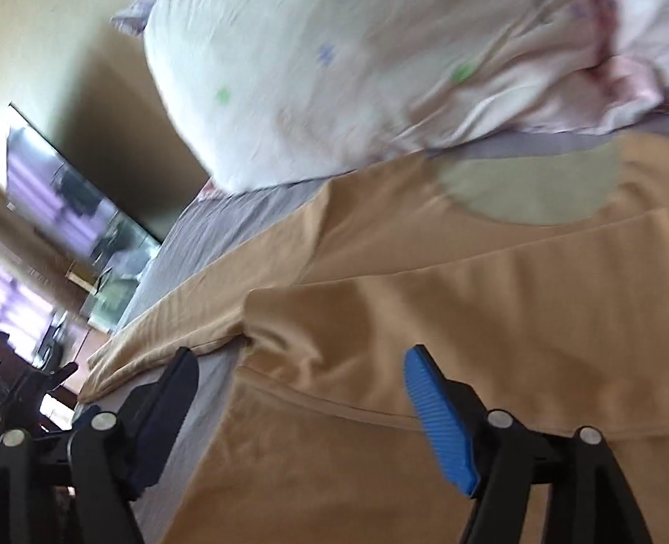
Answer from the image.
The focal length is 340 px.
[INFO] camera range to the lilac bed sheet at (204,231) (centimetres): 47.1
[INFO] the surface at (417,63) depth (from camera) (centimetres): 23.1
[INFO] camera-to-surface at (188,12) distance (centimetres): 28.2
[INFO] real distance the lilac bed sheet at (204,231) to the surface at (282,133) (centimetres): 21.8
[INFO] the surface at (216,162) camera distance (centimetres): 41.5
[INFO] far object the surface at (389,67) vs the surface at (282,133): surface at (282,133)
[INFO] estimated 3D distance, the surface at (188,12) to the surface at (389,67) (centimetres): 25.0
